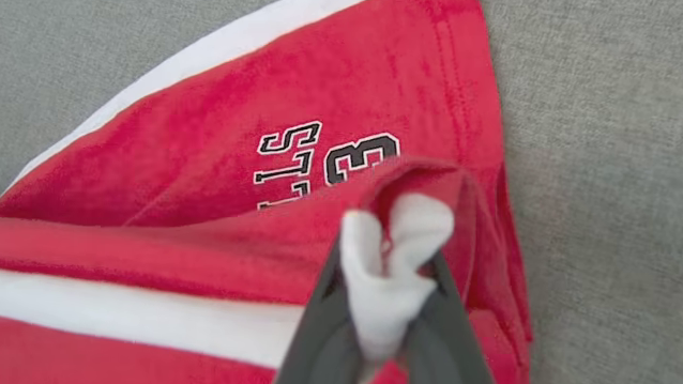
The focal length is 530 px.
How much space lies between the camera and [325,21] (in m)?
0.198

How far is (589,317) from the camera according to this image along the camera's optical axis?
145 mm

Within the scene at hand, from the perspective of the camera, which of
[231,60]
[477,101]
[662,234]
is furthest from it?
[231,60]

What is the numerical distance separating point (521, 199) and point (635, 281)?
0.038m

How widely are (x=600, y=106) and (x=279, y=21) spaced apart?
0.410 ft

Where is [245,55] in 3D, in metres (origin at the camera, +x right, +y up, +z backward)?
(-0.039, 0.056, -0.213)

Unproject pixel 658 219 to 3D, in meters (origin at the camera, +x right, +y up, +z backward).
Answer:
(0.087, -0.008, -0.139)

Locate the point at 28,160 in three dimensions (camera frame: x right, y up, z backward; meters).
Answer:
(-0.175, 0.018, -0.303)

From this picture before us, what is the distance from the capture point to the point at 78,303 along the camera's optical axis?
0.563 feet

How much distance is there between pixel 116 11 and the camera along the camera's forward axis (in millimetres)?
281

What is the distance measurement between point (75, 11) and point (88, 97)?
60 mm

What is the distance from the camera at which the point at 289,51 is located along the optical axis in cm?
20.3

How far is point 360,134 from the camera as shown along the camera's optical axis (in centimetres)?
18.6

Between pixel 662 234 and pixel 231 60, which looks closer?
pixel 662 234

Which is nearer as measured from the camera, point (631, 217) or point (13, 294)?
point (631, 217)

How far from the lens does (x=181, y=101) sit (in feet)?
0.724

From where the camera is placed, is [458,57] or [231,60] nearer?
[458,57]

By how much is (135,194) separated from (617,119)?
0.186 metres

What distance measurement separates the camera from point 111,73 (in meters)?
0.274

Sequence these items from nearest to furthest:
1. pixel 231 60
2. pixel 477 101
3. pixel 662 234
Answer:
pixel 662 234 → pixel 477 101 → pixel 231 60

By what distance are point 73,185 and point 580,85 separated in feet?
0.691

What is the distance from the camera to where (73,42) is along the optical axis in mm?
297

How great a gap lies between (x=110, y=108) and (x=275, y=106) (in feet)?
0.327
